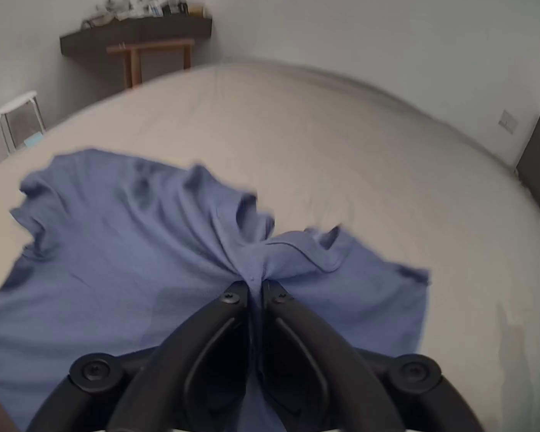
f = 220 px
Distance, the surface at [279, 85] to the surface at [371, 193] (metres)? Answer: 0.566 m
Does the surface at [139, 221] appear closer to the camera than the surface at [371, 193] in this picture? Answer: yes
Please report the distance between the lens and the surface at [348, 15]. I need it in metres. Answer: 0.760 m
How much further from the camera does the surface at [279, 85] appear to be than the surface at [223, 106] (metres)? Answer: 0.216 m
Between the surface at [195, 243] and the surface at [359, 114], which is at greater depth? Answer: the surface at [359, 114]
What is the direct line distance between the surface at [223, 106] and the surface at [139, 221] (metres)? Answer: 0.379 m
